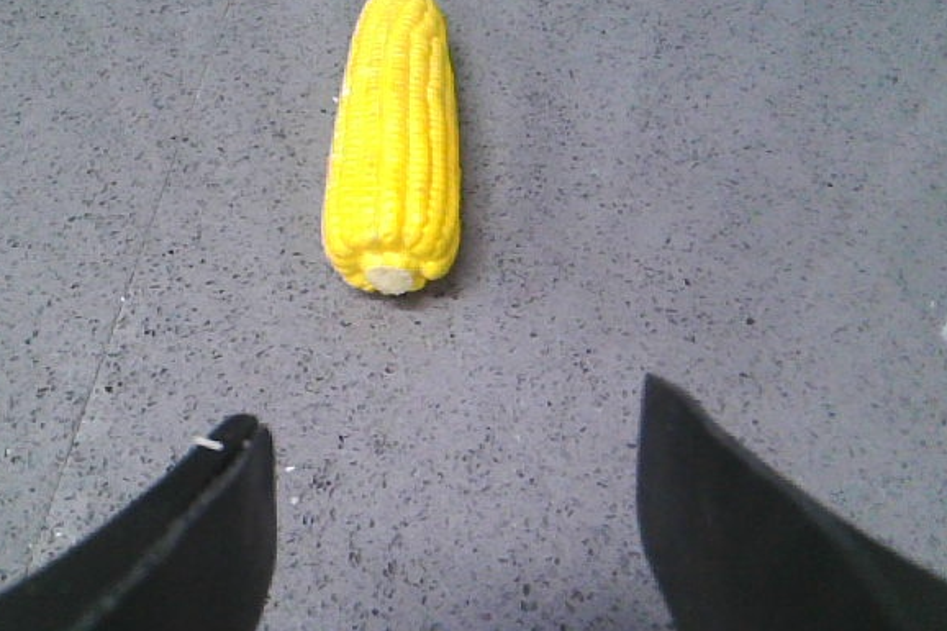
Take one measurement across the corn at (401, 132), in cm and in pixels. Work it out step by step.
Real size: about 4.8 cm
Edges: (335, 132), (457, 132)
Size in the image = 457 - 335 = 122 px
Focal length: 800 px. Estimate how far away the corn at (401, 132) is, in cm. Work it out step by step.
Distance from the camera = focal length * real size / size in the image = 800 * 4.8 / 122 = 31.5 cm
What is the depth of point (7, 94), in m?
0.370
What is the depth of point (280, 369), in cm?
28.8
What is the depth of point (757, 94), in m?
0.388
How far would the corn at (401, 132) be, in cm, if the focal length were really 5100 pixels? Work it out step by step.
Distance from the camera = focal length * real size / size in the image = 5100 * 4.8 / 122 = 200.7 cm
